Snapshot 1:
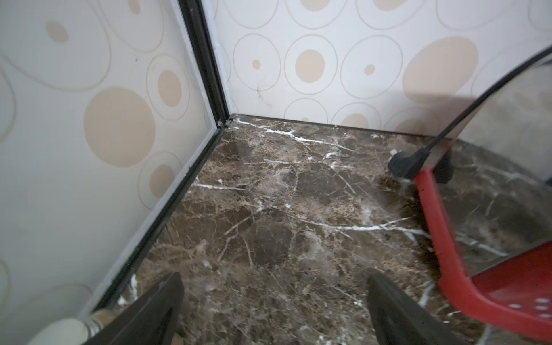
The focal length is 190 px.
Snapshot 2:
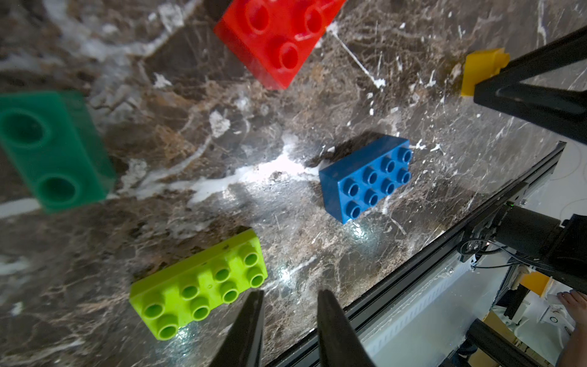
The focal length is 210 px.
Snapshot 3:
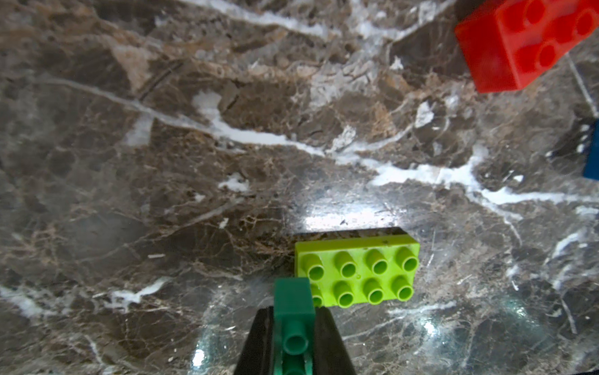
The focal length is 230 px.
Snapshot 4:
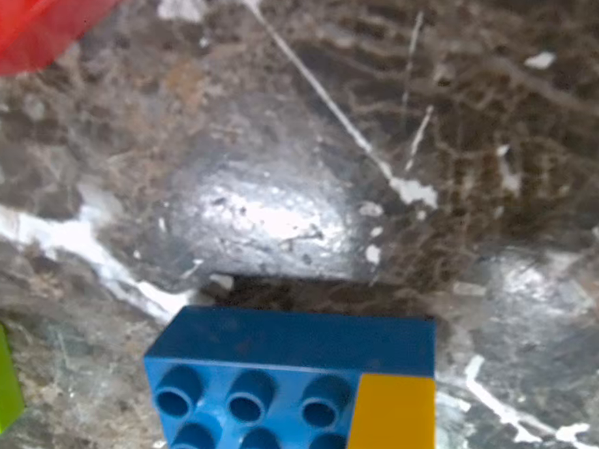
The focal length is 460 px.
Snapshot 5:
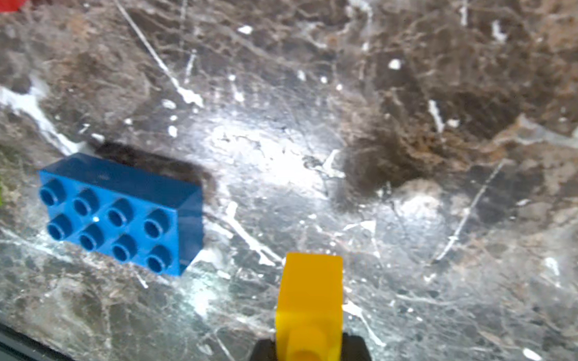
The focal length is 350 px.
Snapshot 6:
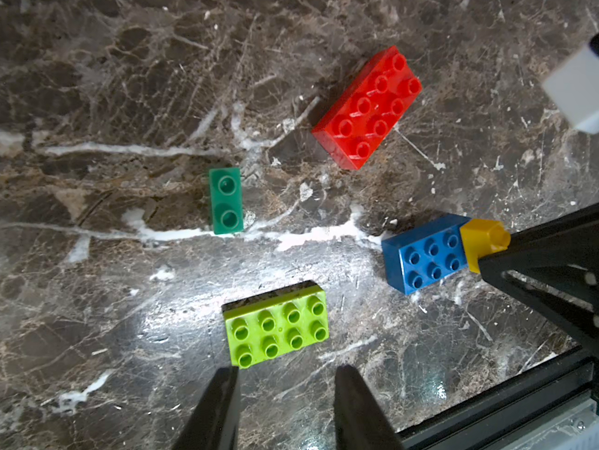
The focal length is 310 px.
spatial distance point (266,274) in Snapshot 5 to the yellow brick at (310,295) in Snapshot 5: 79 mm.
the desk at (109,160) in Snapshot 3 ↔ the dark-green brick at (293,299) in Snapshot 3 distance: 91 mm.
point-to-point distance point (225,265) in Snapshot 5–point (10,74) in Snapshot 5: 124 mm.
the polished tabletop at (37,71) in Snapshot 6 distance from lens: 132 mm.
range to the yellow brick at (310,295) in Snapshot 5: 85 mm.
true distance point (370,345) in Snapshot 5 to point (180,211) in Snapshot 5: 101 mm.
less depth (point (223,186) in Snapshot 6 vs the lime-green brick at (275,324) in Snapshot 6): Point (223,186) in Snapshot 6.
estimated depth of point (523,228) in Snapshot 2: 323 mm.
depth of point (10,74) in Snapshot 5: 159 mm.
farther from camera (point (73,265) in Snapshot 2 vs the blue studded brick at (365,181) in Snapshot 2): The blue studded brick at (365,181) in Snapshot 2.
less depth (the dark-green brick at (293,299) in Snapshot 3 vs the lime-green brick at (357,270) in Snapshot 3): The dark-green brick.
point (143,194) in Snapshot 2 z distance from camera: 90 mm.
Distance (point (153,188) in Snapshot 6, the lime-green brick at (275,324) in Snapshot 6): 100 mm.
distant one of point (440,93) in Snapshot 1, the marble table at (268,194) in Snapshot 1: Point (440,93) in Snapshot 1.
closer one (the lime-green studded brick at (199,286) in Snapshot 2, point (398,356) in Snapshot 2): The lime-green studded brick at (199,286) in Snapshot 2.
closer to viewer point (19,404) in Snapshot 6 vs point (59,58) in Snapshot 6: Point (59,58) in Snapshot 6.
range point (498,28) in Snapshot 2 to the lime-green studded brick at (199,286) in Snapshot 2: 304 mm.
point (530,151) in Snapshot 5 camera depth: 106 mm.
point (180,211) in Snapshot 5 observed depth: 140 mm.
